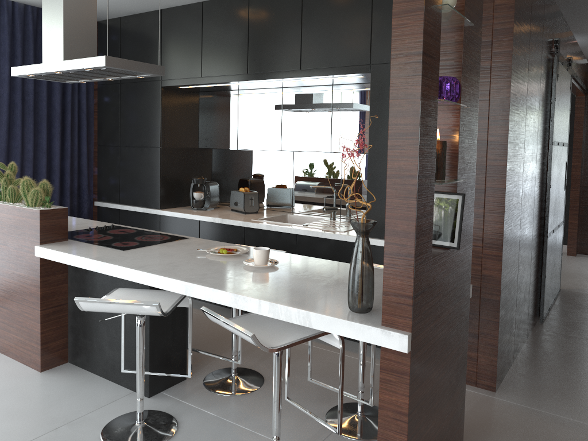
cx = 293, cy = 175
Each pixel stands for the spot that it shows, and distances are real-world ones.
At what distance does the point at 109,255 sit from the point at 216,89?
7.54ft

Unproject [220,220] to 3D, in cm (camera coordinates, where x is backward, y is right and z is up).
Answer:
(-416, -60, -37)

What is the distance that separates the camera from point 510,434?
245 cm

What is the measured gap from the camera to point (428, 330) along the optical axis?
1830mm

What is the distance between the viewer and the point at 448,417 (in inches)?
83.1

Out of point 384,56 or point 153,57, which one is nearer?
point 384,56

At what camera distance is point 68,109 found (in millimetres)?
4848

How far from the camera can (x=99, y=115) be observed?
505cm

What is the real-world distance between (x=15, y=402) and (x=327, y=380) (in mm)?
1679

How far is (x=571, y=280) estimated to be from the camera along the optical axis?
5427mm

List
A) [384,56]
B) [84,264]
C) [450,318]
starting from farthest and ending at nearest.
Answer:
[384,56]
[84,264]
[450,318]

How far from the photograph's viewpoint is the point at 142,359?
7.83ft

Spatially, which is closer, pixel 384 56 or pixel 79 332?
pixel 79 332

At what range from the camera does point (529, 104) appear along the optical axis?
3282 millimetres

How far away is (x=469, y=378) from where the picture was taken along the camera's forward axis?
2.96 meters

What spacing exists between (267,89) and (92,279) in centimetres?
224

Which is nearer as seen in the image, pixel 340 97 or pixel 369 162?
pixel 369 162

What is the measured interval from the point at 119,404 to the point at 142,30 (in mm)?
3255

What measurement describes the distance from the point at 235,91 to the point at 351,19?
1.55 metres

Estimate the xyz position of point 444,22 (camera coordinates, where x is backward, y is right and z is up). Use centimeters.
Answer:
(-196, 58, 59)

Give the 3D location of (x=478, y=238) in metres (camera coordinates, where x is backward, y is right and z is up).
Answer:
(-2.90, 1.05, -0.36)

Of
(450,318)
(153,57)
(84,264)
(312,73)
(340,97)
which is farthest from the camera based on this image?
(153,57)

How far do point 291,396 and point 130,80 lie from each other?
3265 millimetres
